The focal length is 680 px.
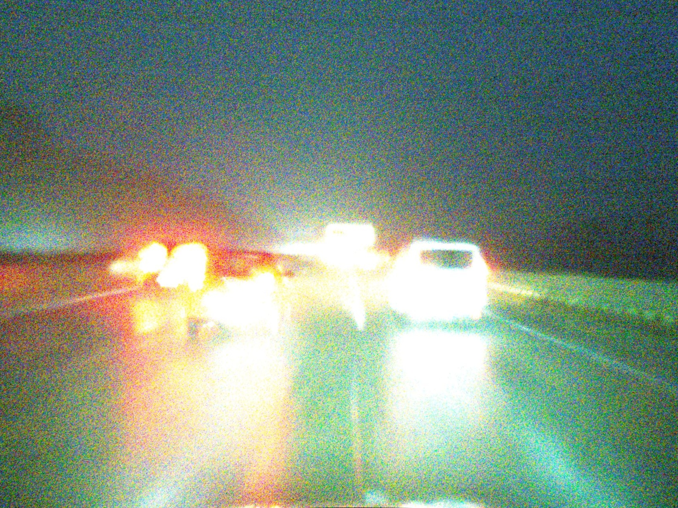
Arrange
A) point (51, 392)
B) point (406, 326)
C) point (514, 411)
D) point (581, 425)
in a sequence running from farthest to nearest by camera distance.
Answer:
point (406, 326), point (51, 392), point (514, 411), point (581, 425)

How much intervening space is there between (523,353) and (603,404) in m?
3.97

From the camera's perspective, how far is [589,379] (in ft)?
29.4

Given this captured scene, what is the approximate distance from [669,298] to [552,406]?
404 inches

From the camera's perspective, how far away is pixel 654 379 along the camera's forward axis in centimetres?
903

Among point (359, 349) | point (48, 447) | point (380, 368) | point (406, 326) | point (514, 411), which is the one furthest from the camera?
point (406, 326)

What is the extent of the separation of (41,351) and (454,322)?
730cm

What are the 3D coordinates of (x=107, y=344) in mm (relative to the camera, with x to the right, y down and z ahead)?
(-3681, 1375, 10988)

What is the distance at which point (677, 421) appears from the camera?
667 centimetres

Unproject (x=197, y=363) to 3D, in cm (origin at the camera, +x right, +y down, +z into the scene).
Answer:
(-209, 155, 1020)

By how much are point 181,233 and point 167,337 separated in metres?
1.53

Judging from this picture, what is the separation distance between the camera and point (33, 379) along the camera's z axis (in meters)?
7.97

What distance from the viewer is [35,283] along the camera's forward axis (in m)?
19.7

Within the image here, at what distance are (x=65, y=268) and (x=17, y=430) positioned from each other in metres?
16.8

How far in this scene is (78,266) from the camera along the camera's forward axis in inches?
879

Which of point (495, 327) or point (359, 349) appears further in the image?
point (495, 327)

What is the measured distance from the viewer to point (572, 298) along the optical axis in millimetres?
22812

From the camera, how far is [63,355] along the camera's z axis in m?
9.66

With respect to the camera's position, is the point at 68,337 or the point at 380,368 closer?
the point at 380,368

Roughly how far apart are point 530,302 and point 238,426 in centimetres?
2215

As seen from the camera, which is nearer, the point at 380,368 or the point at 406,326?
the point at 380,368

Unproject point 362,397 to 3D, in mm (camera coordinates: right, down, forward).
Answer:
(251, 1496, 7466)

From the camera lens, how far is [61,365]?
9.04 meters
